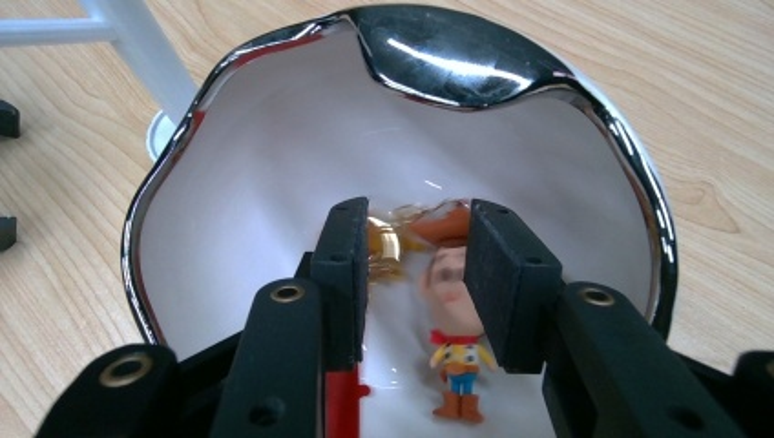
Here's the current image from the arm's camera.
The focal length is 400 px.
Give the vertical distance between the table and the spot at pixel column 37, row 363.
~0.0 centimeters
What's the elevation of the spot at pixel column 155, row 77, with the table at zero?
~5.9 centimeters
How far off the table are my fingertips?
~7.3 centimeters
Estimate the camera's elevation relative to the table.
~17.8 centimeters
